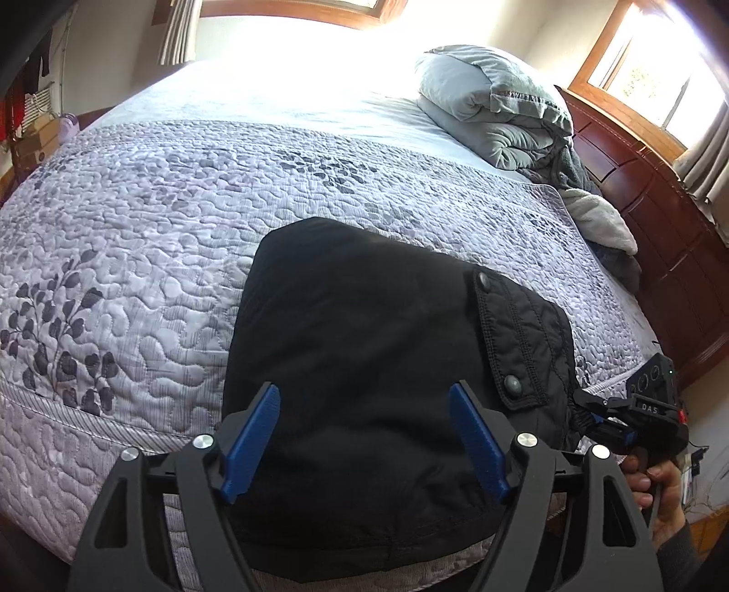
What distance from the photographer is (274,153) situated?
42.1cm

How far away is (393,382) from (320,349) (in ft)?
0.154

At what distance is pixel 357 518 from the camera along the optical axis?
0.378 feet

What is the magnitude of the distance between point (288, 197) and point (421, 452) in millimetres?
338

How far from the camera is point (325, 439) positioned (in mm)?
136

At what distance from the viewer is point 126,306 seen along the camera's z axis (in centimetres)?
18.0

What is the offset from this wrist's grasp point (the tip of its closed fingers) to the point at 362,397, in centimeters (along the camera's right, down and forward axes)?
(-0.1, 1.5, 2.2)

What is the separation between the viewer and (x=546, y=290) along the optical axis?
416 millimetres

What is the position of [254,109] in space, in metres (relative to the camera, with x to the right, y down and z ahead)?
(-0.295, -0.541, 0.569)

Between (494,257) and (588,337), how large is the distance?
0.245 meters

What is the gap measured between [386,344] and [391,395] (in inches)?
1.24

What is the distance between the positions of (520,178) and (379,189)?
72.1 centimetres

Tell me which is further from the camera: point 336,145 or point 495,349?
point 336,145

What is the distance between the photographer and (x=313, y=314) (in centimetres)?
17.3

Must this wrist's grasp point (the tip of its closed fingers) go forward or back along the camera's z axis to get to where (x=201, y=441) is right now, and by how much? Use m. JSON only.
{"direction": "back", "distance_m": 0.063}

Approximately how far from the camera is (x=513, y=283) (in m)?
0.233

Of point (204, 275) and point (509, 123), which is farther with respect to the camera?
point (509, 123)

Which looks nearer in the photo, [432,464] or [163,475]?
[163,475]

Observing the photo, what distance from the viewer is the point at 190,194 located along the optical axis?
0.950ft

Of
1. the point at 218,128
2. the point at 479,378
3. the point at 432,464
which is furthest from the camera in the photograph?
the point at 218,128

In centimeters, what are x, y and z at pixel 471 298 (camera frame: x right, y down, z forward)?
(8.2, -0.9, 20.4)

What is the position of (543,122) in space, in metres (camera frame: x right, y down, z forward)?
(0.702, -0.732, 0.742)

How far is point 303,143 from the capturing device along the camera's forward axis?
0.487 meters

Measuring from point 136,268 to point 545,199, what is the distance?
103.4cm

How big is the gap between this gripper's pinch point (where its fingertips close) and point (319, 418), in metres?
0.036

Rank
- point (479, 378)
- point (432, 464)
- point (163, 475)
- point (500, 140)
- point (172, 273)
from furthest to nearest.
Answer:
point (500, 140), point (172, 273), point (479, 378), point (432, 464), point (163, 475)

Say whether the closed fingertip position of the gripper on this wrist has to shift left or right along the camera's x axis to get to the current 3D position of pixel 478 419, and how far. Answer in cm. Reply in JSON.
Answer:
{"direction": "right", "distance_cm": 3.9}
